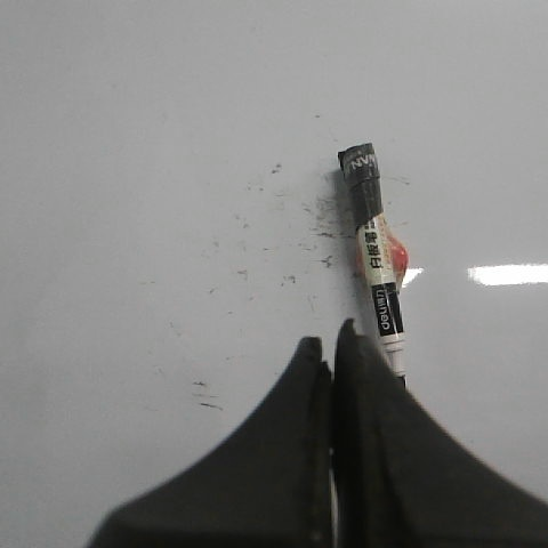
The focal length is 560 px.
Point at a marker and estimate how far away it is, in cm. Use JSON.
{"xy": [381, 254], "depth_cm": 32.2}
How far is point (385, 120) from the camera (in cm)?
34.6
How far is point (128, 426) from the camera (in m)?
0.335
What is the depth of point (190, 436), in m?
0.334
